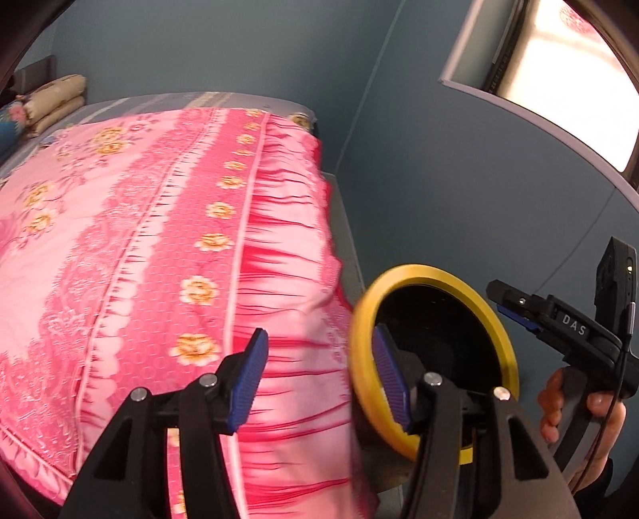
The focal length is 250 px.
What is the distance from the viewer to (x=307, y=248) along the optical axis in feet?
1.306

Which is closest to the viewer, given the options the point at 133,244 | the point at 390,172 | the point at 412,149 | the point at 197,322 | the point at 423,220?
the point at 197,322

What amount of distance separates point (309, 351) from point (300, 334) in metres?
0.022

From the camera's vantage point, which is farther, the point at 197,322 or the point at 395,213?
the point at 395,213

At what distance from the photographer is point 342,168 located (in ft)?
5.087

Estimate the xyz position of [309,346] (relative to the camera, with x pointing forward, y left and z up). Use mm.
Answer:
(277, 11, -88)

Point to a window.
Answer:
(559, 72)

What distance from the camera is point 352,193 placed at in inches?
52.36

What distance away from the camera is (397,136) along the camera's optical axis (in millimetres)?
882

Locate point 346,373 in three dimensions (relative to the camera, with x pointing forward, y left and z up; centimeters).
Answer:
(27.0, -3.2, -11.9)

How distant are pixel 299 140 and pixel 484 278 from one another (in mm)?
621

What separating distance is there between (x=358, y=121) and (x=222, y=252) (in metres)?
1.406

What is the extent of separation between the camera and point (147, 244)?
0.310 m

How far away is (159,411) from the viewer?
0.061 meters

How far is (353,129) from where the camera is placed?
1420mm

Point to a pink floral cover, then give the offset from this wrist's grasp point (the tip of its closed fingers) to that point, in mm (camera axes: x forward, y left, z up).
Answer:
[159, 239], offset (193, 250, 85)

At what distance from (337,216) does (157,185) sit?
40.99 inches

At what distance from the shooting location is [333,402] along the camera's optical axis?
0.792ft

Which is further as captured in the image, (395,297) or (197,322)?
(395,297)
